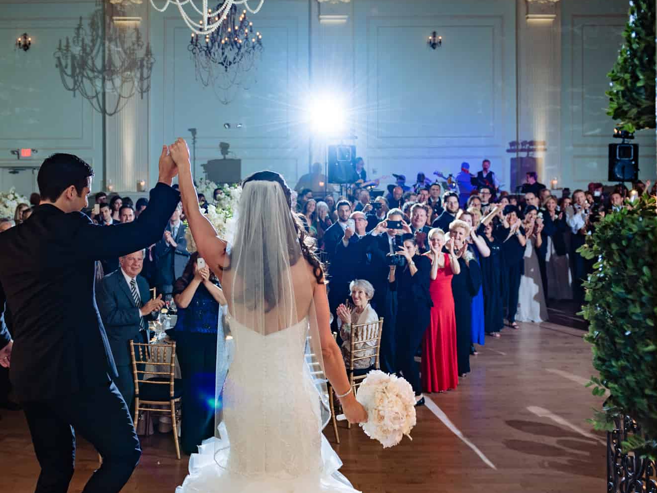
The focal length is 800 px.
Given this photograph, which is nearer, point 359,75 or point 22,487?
point 22,487

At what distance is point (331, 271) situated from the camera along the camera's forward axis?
7.84 metres

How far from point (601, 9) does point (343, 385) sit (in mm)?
14349

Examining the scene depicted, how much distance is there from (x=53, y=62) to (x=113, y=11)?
1.49 meters

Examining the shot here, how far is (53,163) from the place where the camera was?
2.99 m

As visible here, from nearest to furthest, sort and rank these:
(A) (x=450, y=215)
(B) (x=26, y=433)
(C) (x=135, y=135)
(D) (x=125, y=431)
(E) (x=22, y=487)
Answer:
(D) (x=125, y=431), (E) (x=22, y=487), (B) (x=26, y=433), (A) (x=450, y=215), (C) (x=135, y=135)

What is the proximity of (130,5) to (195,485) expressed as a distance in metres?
13.2

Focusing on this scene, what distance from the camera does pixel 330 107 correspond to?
1509cm

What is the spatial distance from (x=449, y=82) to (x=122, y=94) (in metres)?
6.09

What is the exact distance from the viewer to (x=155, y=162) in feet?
48.8

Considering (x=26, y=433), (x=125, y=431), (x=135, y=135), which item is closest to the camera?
(x=125, y=431)

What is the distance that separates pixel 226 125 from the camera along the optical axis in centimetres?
1510

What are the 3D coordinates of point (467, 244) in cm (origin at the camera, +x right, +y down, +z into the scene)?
(139, -2, 814)

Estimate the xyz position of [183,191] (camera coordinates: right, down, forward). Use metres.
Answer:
(-0.51, -0.19, 2.81)

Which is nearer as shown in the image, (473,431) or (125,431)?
(125,431)

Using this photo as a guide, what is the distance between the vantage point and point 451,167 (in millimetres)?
15333

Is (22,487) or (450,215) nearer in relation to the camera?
(22,487)

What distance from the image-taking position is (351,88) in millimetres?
15134

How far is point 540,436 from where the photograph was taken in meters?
5.58

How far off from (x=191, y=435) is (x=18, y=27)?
1212 centimetres

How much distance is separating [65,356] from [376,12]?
529 inches

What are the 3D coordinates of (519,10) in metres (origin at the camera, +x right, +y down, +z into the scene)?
(3.57, -4.41, 15.40)

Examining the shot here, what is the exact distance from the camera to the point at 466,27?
606 inches
